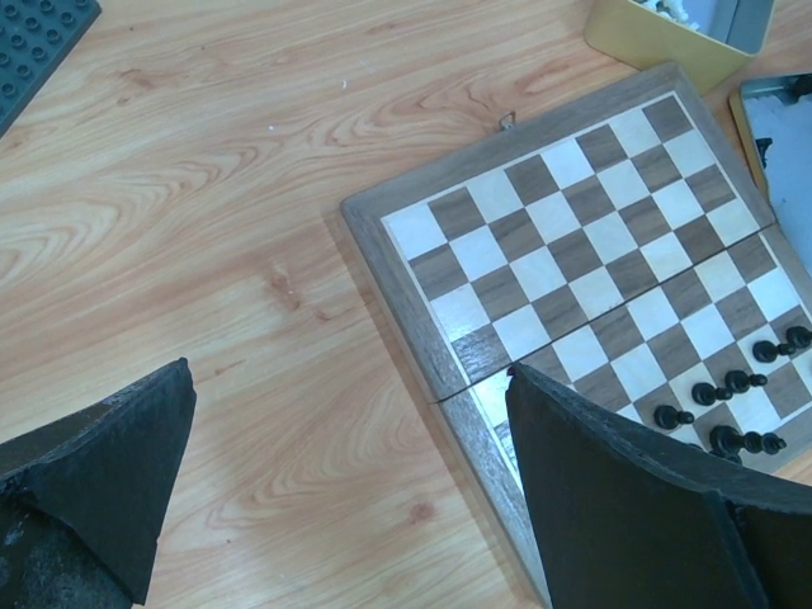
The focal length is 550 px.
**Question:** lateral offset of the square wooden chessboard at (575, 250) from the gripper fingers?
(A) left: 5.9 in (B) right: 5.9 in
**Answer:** (B) right: 5.9 in

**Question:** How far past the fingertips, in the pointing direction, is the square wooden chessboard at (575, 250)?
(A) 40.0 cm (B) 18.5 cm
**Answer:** (B) 18.5 cm

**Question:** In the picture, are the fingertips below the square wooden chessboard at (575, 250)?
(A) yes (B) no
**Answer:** (A) yes

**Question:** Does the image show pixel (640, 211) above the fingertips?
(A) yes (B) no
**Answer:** (A) yes

